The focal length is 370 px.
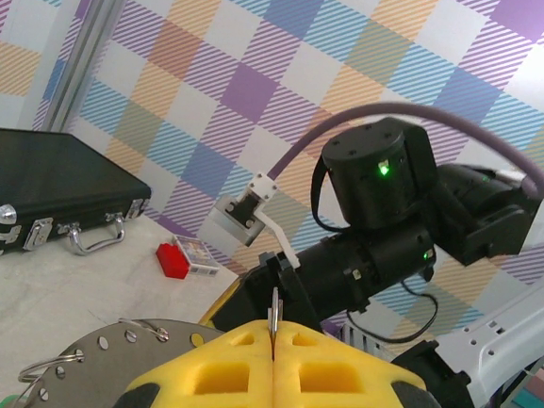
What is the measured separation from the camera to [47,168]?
1.675 feet

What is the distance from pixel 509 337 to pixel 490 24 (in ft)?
1.717

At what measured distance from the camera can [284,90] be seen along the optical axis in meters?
0.708

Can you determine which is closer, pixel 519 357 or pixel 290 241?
pixel 519 357

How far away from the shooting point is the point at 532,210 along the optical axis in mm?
281

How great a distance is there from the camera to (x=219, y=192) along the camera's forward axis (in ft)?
2.491

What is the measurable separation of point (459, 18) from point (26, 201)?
0.713 meters

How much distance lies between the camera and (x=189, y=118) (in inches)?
29.55

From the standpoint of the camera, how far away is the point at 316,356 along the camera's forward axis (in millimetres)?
73

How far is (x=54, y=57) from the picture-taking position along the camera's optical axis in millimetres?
711

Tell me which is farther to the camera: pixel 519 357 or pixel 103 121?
pixel 103 121

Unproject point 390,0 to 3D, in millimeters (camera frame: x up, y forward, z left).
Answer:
(359, 648, -209)

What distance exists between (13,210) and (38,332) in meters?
0.132

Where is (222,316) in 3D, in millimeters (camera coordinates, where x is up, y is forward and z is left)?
(-82, 269, 36)

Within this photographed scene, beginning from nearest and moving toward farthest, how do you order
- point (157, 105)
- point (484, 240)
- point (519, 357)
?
point (484, 240) → point (519, 357) → point (157, 105)

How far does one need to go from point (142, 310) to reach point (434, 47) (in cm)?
63.3

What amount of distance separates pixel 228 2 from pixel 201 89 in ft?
0.564

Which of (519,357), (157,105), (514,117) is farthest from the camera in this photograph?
(157,105)

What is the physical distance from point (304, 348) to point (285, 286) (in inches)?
6.97

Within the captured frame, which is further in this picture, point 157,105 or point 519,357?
point 157,105

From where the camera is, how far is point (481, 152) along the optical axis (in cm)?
65.8

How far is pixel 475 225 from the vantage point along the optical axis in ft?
0.866

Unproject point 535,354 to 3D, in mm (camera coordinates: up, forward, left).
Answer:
(-157, 381, -274)
